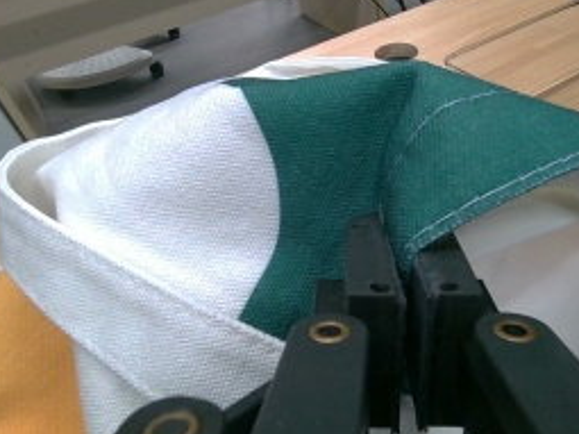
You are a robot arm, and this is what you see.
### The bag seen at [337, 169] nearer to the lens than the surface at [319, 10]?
yes

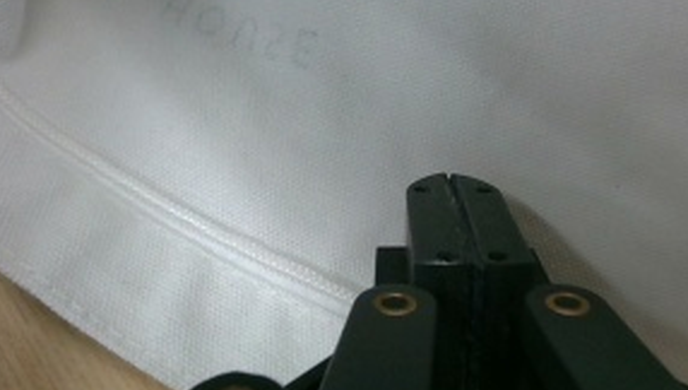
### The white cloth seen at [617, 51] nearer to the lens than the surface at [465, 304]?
no

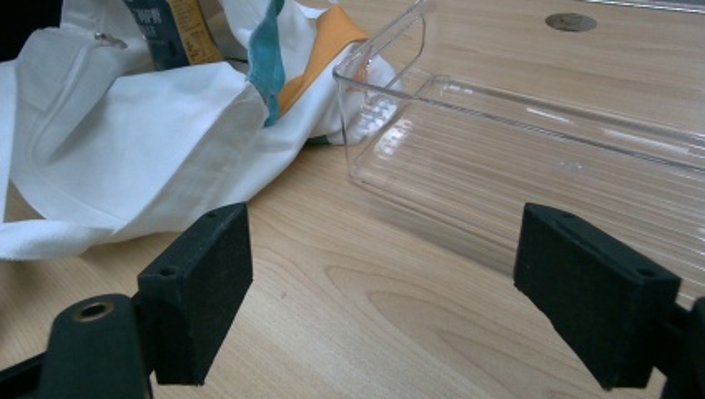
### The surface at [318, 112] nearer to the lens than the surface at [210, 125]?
no

